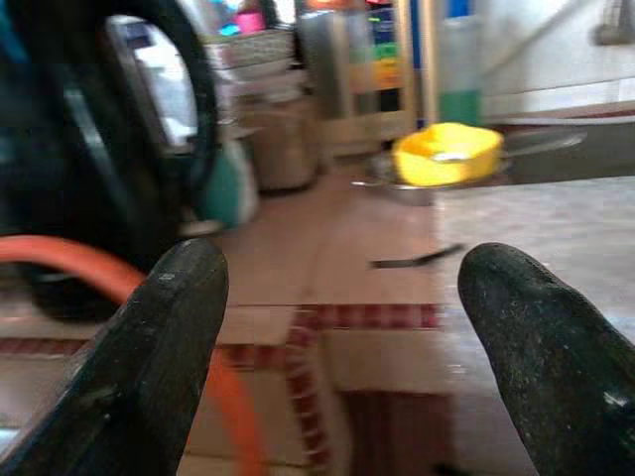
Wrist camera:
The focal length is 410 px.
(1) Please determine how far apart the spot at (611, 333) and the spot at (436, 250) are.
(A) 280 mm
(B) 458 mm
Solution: (A) 280 mm
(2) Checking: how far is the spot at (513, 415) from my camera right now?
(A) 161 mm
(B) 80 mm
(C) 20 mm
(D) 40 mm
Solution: (B) 80 mm
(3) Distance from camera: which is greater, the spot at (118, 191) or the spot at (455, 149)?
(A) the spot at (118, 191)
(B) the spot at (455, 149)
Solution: (B) the spot at (455, 149)
